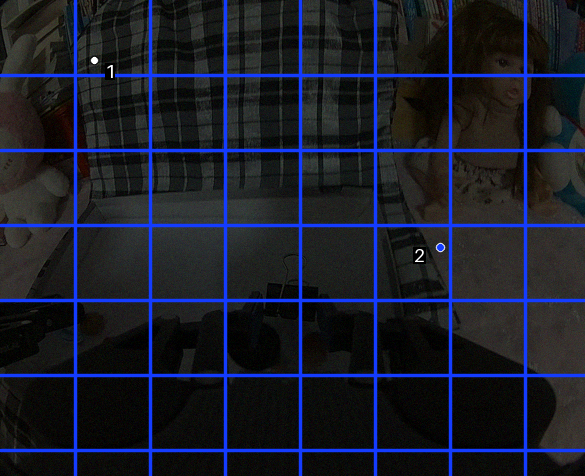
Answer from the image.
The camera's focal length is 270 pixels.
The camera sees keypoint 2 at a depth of 0.218 metres.
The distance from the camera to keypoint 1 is 0.218 metres.
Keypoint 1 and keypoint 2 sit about 0.436 metres from each other.
